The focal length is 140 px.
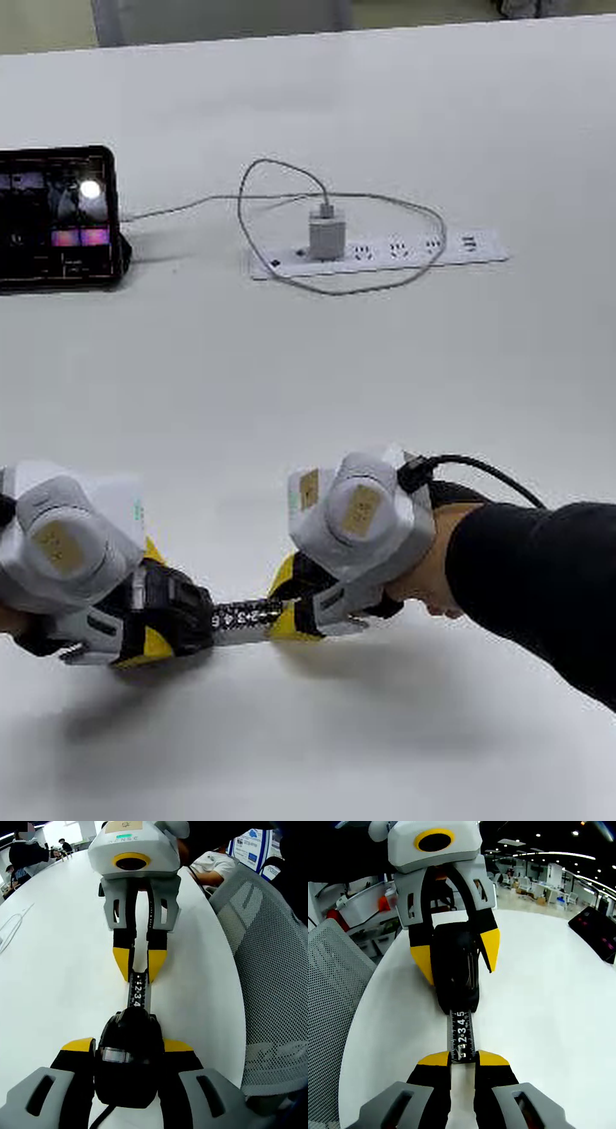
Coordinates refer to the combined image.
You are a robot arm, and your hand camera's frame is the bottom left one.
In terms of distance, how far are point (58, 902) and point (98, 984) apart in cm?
33.0

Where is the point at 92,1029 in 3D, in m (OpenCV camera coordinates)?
(-0.075, 0.069, 0.148)

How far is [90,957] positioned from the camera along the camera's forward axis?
199 mm

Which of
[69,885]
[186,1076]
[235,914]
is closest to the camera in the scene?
[186,1076]

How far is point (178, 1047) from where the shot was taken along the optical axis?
0.304 feet

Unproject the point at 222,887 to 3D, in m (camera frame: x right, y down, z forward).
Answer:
(0.194, -0.229, 0.274)

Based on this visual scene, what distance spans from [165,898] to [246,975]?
21.2cm

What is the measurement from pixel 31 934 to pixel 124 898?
0.28 meters

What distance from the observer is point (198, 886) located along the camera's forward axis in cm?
35.7

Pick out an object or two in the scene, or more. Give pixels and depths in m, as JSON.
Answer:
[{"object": "tape measure", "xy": [126, 1062], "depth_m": 0.067}]

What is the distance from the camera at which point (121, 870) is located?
0.09 m

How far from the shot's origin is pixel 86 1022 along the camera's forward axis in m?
0.15

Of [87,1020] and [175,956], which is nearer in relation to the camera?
[87,1020]

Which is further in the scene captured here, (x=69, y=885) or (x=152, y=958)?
(x=69, y=885)

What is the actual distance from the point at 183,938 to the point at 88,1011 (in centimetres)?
19.4

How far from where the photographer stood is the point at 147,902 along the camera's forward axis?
0.926ft

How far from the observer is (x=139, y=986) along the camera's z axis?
176 mm

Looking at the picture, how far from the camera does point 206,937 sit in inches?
9.41
